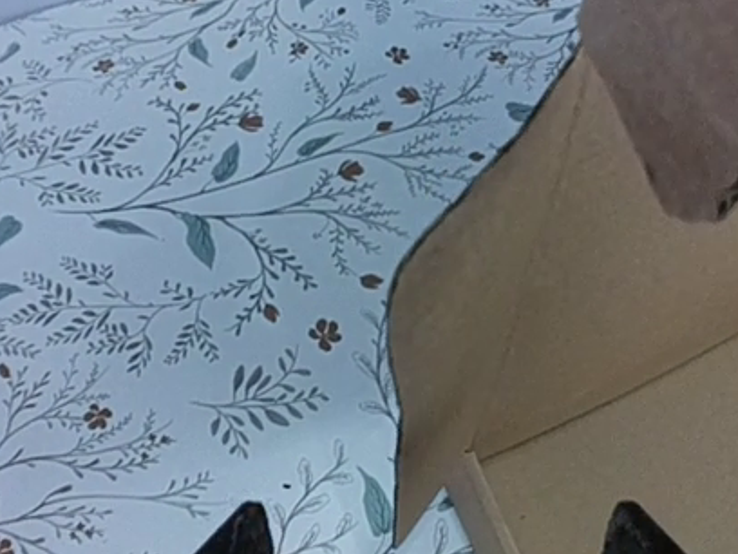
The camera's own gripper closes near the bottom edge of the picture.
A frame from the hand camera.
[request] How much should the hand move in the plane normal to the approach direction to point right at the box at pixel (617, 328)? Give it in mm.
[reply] 68 mm right, 47 mm down
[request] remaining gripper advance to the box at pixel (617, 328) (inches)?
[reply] 5.0 in
